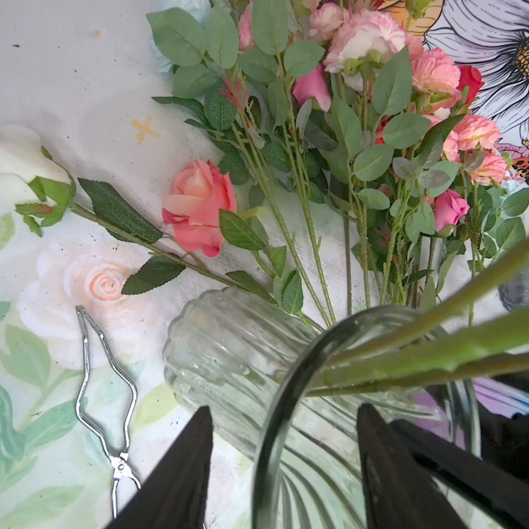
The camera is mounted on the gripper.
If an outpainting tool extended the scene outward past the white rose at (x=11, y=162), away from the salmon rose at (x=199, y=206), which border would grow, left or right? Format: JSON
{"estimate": "left"}

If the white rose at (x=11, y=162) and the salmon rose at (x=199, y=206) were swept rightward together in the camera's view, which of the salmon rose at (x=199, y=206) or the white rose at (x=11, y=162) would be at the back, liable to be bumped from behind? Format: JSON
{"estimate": "the white rose"}

